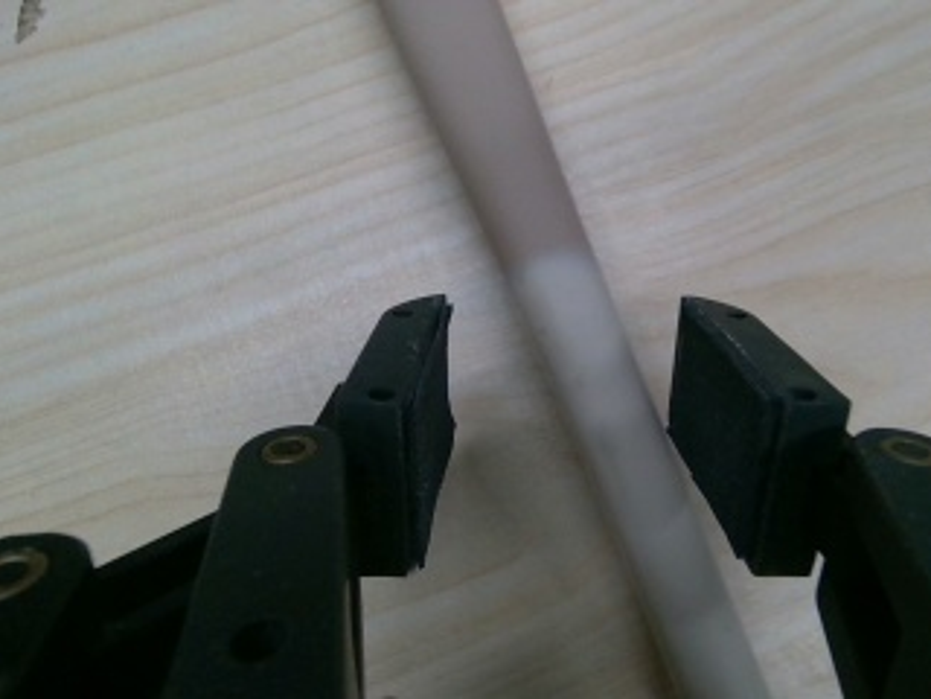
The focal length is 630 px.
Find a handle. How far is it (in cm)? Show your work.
Position in the image: (487, 132)
Endpoints: (540, 363), (623, 329)
Size in the image = sqrt((623 - 540)**2 + (363 - 329)**2) = 90 px
True size ~ 1.6 cm
Distance = focal length * true size / size in the image = 630 * 1.6 / 90 = 11.2 cm
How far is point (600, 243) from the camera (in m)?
0.127
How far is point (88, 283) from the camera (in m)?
0.129
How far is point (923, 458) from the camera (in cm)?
7.0
